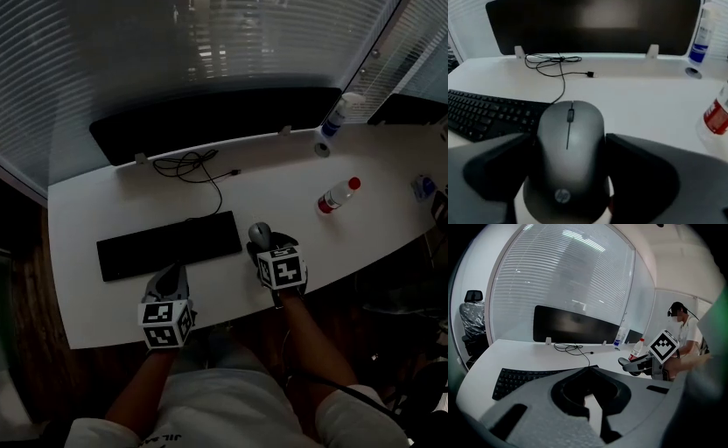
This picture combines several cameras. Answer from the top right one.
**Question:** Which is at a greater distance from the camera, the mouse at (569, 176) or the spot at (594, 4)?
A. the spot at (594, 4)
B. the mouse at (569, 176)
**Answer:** A.

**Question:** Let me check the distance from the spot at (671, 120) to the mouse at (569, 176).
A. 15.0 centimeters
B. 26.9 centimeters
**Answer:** B.

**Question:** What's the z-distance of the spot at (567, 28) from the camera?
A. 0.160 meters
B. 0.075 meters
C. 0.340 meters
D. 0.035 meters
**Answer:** C.

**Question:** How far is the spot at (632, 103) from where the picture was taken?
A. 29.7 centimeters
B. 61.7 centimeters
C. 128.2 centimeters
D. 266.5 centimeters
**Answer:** A.

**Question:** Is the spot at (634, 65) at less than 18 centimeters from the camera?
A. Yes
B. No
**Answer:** B.

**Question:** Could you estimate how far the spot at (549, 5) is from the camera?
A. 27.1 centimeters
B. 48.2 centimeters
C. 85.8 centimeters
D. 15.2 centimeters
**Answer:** A.

